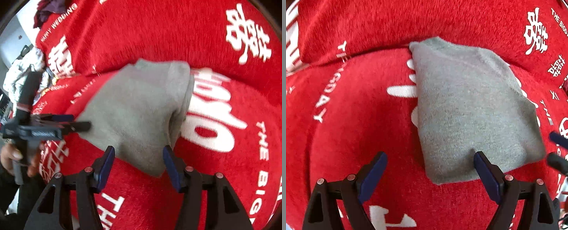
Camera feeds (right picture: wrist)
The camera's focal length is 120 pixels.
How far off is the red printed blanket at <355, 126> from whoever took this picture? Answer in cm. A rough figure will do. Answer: Close to 18 centimeters.
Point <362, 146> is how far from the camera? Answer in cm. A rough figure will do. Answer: Around 16 centimeters.
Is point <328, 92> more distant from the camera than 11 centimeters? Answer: yep
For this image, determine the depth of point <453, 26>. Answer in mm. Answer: It's about 239 millimeters away.
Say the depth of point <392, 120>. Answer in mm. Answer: 184 millimeters.
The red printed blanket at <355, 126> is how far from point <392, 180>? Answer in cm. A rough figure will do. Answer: Around 11 centimeters, point to point.
